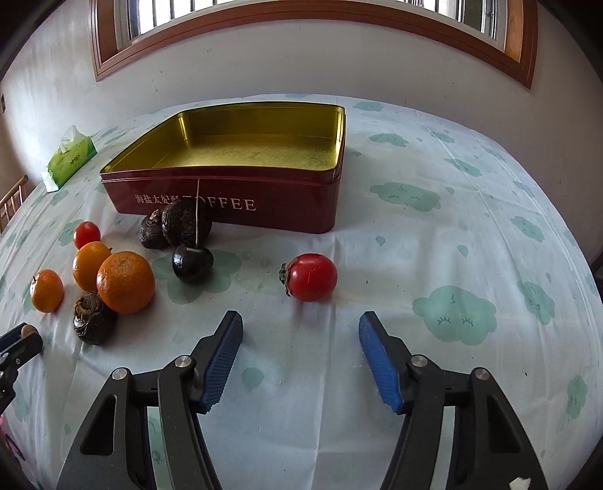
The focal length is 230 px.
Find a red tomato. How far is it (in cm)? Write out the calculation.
Location: (310, 277)
Edges: (279, 277), (337, 277)
Span in the image = 337 − 279 = 58 px
Actual span ≈ 3.2 cm
Depth = focal length × actual span ÷ span in the image = 230 × 3.2 ÷ 58 = 12.7 cm
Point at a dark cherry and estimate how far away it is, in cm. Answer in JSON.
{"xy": [192, 262], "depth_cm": 12.9}
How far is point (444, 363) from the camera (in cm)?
10.5
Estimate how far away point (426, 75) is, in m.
0.41
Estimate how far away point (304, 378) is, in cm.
10.5
